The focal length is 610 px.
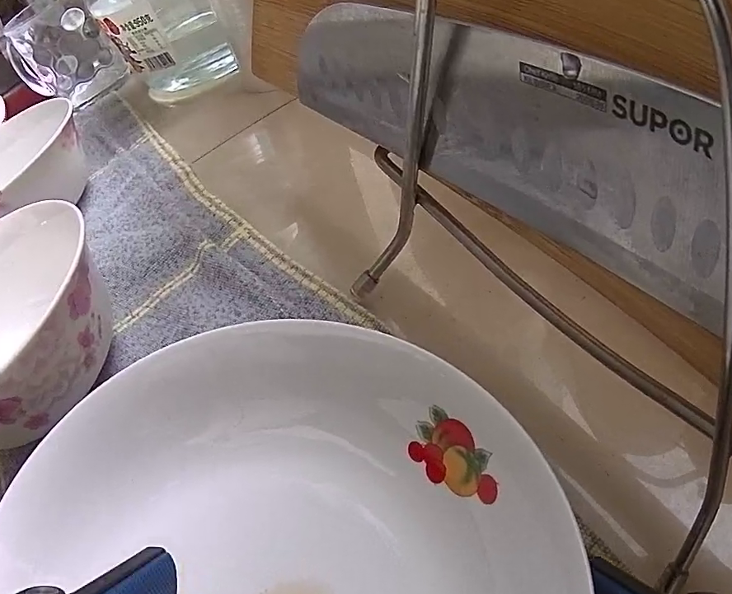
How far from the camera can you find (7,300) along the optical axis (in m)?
0.246

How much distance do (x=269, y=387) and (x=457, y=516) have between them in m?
0.067

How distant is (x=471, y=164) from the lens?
0.494 feet

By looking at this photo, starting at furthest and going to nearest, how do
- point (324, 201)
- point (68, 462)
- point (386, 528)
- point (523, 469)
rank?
point (324, 201)
point (68, 462)
point (386, 528)
point (523, 469)

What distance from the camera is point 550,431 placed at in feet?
0.553

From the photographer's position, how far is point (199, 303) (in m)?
0.241

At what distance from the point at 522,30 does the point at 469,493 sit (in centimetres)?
11.1

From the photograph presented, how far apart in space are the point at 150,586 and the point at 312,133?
0.246 metres

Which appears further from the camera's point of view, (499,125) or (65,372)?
(65,372)

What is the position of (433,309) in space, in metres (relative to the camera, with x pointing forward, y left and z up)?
(0.209, -0.023, -0.004)

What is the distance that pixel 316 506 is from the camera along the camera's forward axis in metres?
0.163

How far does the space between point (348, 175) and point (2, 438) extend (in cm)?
18.2

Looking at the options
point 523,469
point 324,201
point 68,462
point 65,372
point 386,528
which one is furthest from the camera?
point 324,201

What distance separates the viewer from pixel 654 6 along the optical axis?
0.310ft

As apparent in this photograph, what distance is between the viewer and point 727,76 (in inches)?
2.84

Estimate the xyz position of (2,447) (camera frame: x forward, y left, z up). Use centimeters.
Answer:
(20.5, 14.3, -5.3)

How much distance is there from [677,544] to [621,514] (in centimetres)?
1.8

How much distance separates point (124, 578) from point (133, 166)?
10.95 inches

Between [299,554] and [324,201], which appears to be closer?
[299,554]

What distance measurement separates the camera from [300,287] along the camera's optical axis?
231 mm

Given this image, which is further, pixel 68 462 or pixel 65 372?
pixel 65 372

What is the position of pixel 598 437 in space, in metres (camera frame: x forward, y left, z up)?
(0.163, -0.067, -0.039)

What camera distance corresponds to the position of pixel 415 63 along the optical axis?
13.9cm
